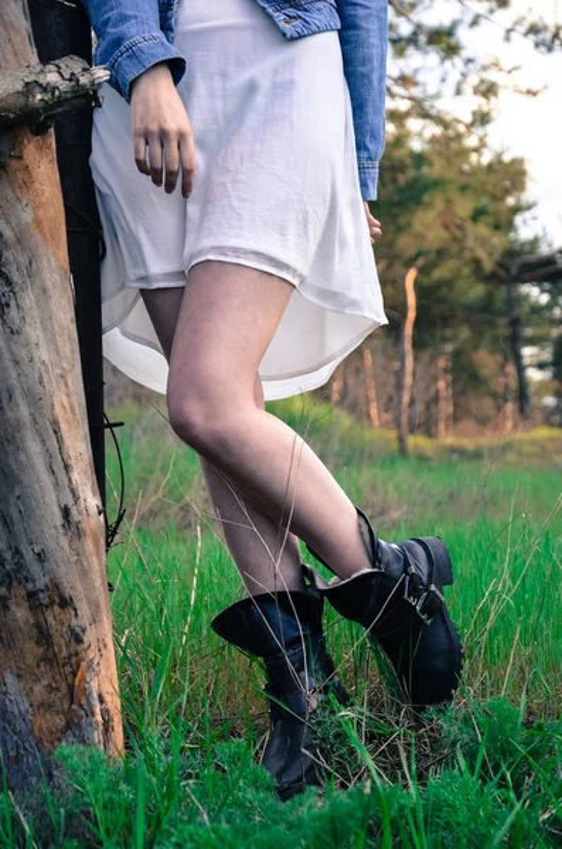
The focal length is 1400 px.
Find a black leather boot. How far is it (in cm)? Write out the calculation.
Position in the image: (288, 675)
Edges: (273, 593), (302, 788)
Size in the image = sqrt((302 - 273)^2 + (788 - 593)^2) = 197 px
Actual size ≈ 25.0 cm
Distance = focal length * actual size / size in the image = 1400 * 25.0 / 197 = 177.7 cm
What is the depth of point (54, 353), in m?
1.617
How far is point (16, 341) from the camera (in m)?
1.580
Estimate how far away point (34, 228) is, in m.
1.600
